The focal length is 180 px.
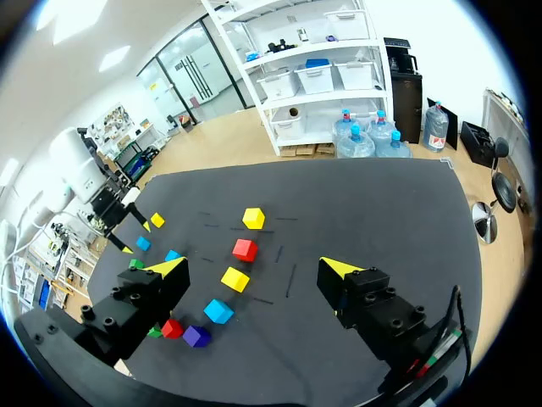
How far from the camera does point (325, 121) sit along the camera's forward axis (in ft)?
5.307

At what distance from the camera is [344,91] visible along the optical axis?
3.596ft

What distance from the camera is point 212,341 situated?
22.2 cm

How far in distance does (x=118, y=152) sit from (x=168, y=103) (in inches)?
76.53

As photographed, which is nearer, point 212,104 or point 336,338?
point 336,338

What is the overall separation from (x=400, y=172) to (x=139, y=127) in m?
5.359

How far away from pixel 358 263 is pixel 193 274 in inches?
12.38

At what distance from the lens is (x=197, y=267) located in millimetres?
342

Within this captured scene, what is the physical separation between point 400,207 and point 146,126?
17.918 feet

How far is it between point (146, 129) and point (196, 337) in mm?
5171

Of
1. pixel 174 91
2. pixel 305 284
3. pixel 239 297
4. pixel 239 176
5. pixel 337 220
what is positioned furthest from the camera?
pixel 174 91

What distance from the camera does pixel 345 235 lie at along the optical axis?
0.275m

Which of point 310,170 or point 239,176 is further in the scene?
point 239,176

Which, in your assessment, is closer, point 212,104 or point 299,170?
point 299,170

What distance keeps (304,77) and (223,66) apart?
2.824 meters

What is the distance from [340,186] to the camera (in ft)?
1.142

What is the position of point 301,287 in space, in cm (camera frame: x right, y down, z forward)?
(6.6, 14.0, 24.6)

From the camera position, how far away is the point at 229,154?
2357mm

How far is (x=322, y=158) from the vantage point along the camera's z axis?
151.7cm

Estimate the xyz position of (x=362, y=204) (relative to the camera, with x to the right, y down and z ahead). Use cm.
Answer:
(19.4, 1.4, 29.8)

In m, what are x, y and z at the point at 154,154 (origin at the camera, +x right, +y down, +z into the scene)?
(-2.746, -1.116, 4.049)

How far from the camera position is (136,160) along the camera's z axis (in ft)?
11.561

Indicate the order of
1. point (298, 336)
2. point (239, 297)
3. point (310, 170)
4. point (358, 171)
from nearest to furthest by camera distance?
point (298, 336)
point (239, 297)
point (358, 171)
point (310, 170)
